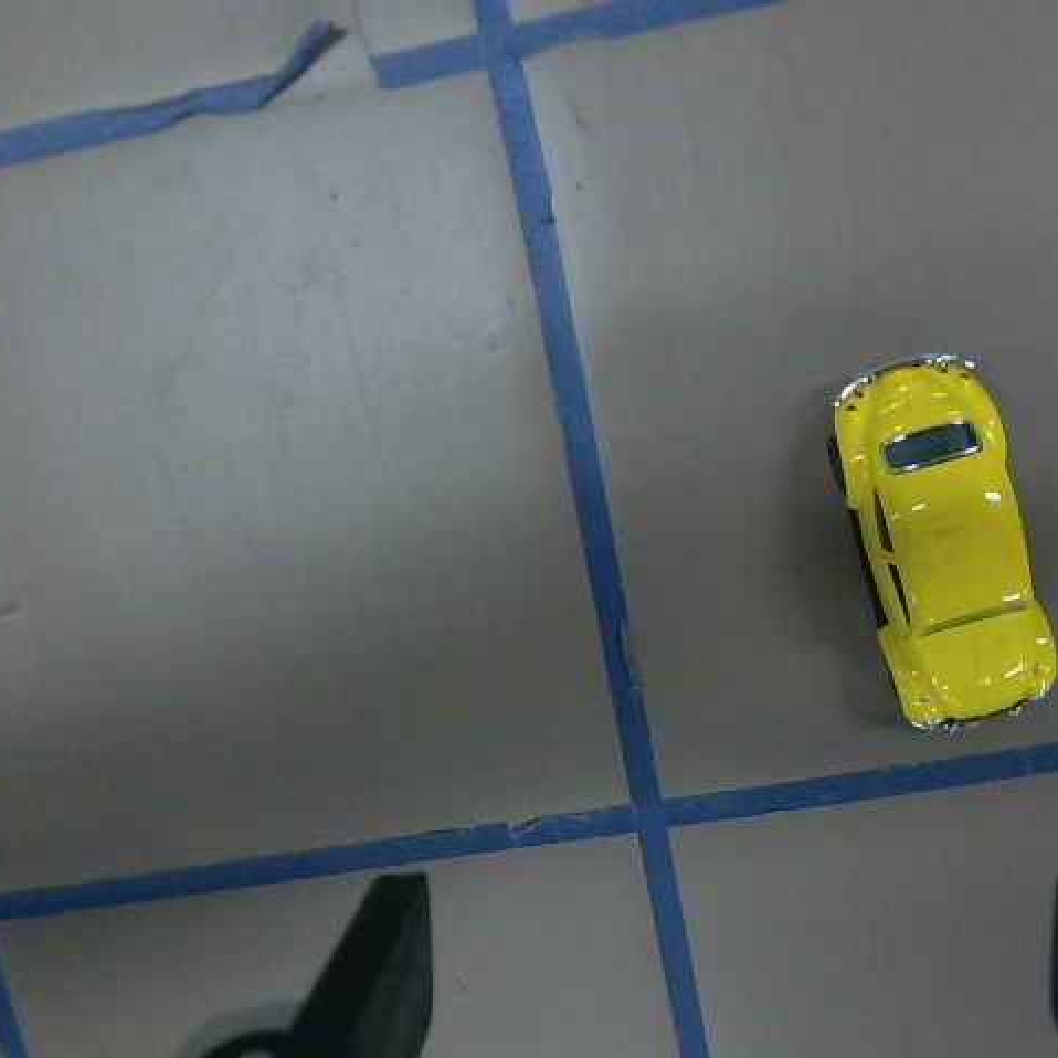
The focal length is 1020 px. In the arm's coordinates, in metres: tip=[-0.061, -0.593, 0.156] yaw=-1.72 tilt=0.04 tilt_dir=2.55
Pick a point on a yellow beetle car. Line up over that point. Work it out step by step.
Yellow beetle car: at (919, 436)
Spot straight below the gripper: (706, 634)
Error right in the picture ≈ 0.058 m
Error up in the picture ≈ 0.063 m
Picture right, in the arm's axes = (cos(yaw), sin(yaw)) = (cos(-1.72), sin(-1.72)) = (-0.149, -0.989)
Picture up, in the arm's axes = (-sin(yaw), cos(yaw)) = (0.989, -0.149)
Move = error right × picture right + error up × picture up = 0.058 × (-0.149, -0.989) + 0.063 × (0.989, -0.149) = (0.054, -0.067) m
Goal = tip + move = (-0.061, -0.593) + (0.054, -0.067) = (-0.007, -0.660) m
Length of the move = √(0.054² + (-0.067)²) = 0.086 m
Already lined up (within 0.02 m)? 0.086 ≥ 0.02, so no
